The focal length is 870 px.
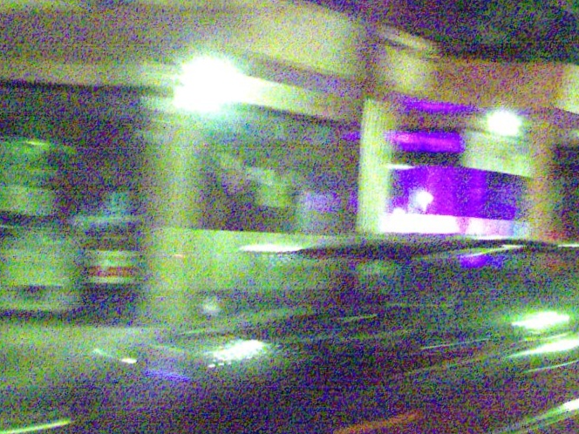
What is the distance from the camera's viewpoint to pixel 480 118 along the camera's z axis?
14.6 metres

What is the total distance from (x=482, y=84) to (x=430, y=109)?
1091 mm

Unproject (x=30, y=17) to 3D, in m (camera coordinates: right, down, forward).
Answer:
(-2.10, -1.56, 6.80)

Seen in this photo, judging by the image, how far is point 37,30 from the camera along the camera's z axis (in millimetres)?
7232

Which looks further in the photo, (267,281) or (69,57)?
(69,57)

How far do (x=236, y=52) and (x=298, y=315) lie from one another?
3518 mm

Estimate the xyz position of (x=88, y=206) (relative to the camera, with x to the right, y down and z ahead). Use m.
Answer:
(-2.36, -0.11, 9.89)

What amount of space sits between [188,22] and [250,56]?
1.31m

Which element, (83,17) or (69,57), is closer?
(83,17)

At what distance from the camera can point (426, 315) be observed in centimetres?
561

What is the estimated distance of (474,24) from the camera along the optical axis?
11819mm

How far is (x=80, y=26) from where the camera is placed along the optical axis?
7003mm

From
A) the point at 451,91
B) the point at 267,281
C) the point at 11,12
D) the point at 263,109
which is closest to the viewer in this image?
the point at 267,281

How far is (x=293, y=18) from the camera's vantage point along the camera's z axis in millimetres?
8253

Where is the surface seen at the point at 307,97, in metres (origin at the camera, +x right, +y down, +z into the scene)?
(0.20, -1.54, 11.58)

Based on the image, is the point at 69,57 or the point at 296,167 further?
the point at 296,167

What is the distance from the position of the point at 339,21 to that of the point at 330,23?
14 cm

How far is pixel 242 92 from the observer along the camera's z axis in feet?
35.0

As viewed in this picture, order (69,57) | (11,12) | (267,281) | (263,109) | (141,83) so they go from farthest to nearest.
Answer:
(263,109) > (141,83) > (69,57) > (11,12) > (267,281)

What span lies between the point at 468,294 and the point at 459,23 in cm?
695

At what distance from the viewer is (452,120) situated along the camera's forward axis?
47.9 ft

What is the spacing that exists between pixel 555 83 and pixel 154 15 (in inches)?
290

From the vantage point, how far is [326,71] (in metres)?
8.88
